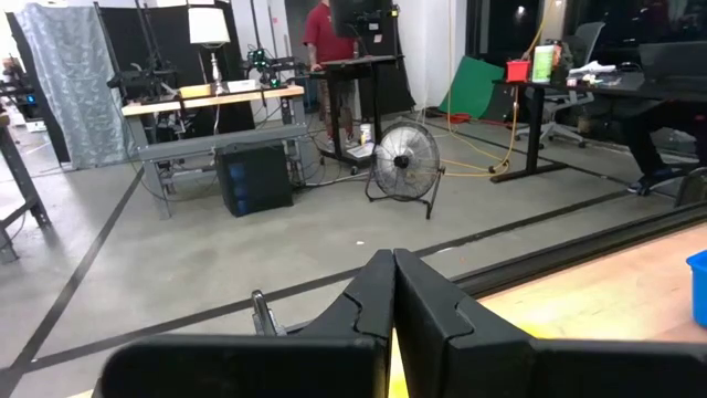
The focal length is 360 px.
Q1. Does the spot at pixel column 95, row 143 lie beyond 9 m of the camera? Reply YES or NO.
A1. NO

